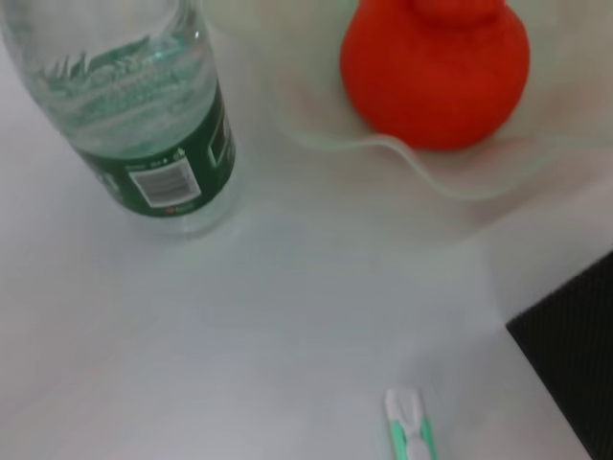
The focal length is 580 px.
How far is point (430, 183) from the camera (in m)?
0.282
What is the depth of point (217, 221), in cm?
27.4
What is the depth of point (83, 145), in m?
0.194
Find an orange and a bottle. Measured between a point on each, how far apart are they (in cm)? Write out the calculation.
Orange: at (435, 72), depth: about 25.0 cm
Bottle: at (153, 125), depth: about 19.0 cm
Offset in the image plane: about 11.0 cm
Depth offset = 25.0 - 19.0 = 6.0 cm
Total distance = sqrt(offset in the image plane^2 + depth offset^2) = sqrt(11.0^2 + 6.0^2) = 12.5 cm
